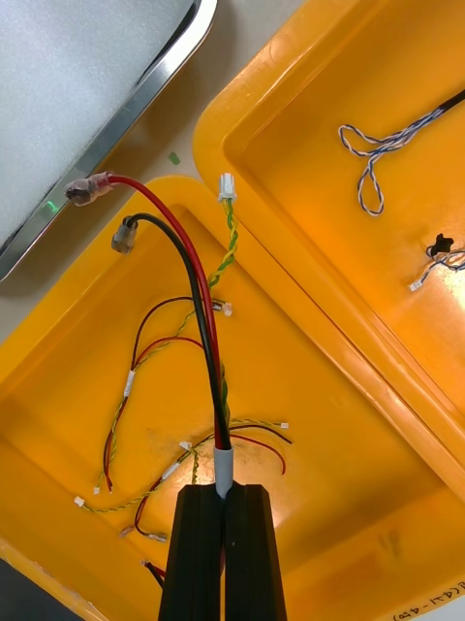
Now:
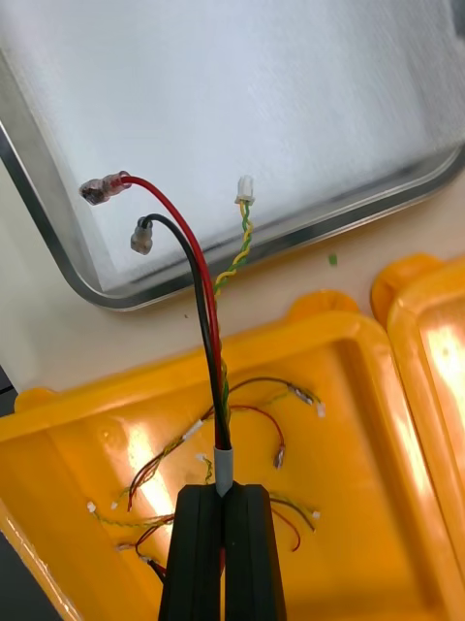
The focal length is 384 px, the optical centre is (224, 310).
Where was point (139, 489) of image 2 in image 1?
[112, 464]
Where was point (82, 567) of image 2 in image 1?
[82, 558]
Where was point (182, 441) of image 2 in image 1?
[125, 398]
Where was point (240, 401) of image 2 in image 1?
[160, 335]
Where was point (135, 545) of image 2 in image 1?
[135, 525]
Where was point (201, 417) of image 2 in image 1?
[131, 367]
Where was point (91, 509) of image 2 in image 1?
[80, 503]
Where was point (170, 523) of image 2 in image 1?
[156, 490]
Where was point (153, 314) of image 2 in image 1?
[45, 284]
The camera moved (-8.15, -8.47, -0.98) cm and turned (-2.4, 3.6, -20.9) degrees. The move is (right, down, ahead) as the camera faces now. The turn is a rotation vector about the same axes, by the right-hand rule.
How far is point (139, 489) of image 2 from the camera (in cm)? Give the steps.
In image 1: (112, 464)
Lens distortion: small
With the camera's turn undone = (112, 464) rotated by (2.4, -3.6, 20.9) degrees = (42, 395)
Parallax in x = 42 − 139 = -97 px
Pixels from centre = 42 − 224 = -182 px
Depth = (focal length × move right − pixels from centre × move ahead) ÷ parallax = (384 × (-8.15) − (-182) × (-0.98)) ÷ (-97) = (-3129.6 − 178.36) ÷ (-97) = -3307.96 ÷ (-97) = 34.1 cm
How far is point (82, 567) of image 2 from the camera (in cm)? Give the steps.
In image 1: (82, 558)
Lens distortion: small
With the camera's turn undone = (82, 558) rotated by (2.4, -3.6, 20.9) degrees = (-20, 472)
Parallax in x = -20 − 82 = -102 px
Pixels from centre = -20 − 224 = -244 px
Depth = (focal length × move right − pixels from centre × move ahead) ÷ parallax = (384 × (-8.15) − (-244) × (-0.98)) ÷ (-102) = (-3129.6 − 239.12) ÷ (-102) = -3368.72 ÷ (-102) = 33.0 cm
